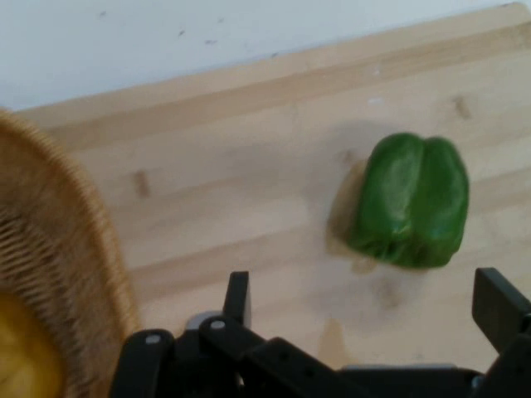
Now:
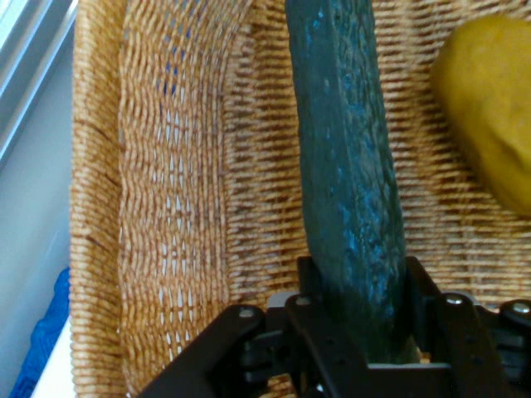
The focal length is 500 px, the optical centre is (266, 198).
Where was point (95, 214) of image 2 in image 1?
out of view
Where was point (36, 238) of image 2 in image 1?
out of view
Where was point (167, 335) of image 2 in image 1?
out of view
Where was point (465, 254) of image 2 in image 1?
out of view
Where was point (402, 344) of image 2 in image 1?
out of view
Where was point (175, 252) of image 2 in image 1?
out of view
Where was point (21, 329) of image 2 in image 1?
out of view
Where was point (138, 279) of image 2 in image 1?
out of view
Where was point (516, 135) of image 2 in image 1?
out of view
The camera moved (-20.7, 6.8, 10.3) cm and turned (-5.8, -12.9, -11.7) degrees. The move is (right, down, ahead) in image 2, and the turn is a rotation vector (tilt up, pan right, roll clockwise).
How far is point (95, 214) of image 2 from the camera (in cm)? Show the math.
Same point in image 1: out of view, so can't triangulate
Estimated depth ≈ 18.5 cm
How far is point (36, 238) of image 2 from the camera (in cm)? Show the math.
Same point in image 1: out of view, so can't triangulate
Estimated depth ≈ 43.4 cm
